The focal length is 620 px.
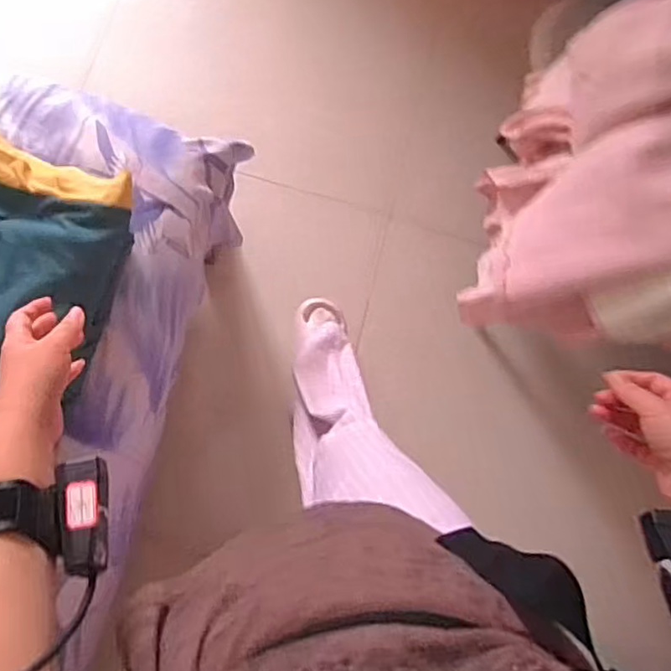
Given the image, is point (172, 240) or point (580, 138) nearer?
point (172, 240)

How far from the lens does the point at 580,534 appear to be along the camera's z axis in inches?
57.18

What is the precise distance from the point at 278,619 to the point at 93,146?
683 mm

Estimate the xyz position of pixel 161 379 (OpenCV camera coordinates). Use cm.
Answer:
(-26.0, 5.9, 90.7)

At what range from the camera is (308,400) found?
1119 mm

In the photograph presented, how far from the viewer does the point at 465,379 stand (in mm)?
1527

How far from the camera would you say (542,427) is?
4.806 feet

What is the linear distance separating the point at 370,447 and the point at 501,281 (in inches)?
14.01

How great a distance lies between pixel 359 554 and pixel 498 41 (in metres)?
1.61

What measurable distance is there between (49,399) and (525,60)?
1575 mm

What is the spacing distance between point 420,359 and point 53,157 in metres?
0.97

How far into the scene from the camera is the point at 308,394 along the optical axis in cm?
112.9

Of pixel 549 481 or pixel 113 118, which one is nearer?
pixel 113 118

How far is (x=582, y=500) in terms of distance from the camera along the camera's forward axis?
1446 millimetres

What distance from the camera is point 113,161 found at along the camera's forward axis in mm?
833

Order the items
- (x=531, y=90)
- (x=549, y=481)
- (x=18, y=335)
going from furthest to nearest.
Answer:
(x=549, y=481), (x=531, y=90), (x=18, y=335)

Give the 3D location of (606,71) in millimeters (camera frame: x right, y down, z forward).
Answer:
(388, -394, 943)

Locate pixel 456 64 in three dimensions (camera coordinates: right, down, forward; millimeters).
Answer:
(337, -784, 1761)

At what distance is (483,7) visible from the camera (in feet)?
5.45

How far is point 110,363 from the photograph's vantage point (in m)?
0.82

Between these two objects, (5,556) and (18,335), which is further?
(18,335)

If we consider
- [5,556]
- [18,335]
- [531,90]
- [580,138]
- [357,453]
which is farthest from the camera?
[531,90]

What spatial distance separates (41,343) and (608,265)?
780 millimetres
